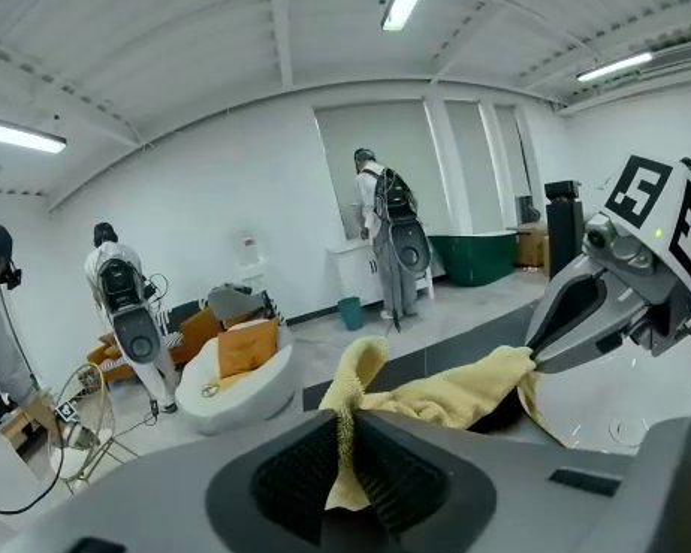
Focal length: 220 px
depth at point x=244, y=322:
1.85 metres
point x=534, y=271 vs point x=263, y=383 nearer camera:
point x=263, y=383
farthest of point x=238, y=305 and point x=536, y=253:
point x=536, y=253
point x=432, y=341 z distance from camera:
1.69 metres
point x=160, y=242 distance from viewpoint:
2.40 metres
